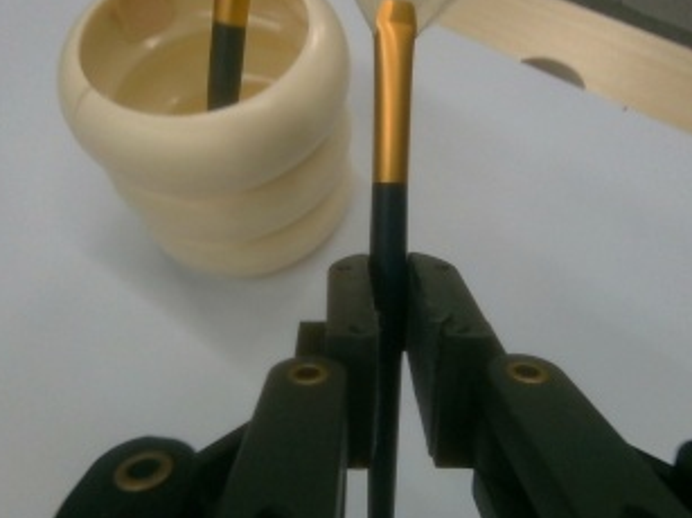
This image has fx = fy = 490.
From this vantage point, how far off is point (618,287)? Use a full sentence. Point (618,287) lies at roughly 22.4cm from the camera.
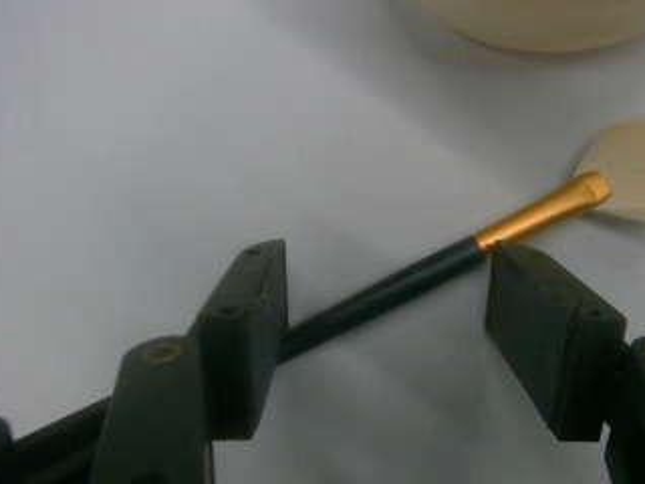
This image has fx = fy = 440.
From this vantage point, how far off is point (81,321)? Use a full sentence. Point (81,321) lies at roughly 12.4cm from the camera.
